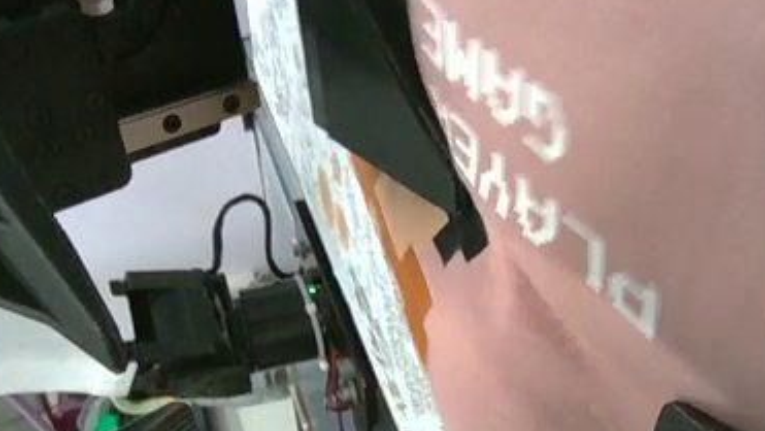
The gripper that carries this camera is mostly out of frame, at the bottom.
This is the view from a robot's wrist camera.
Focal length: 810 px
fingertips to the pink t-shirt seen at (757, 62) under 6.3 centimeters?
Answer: No
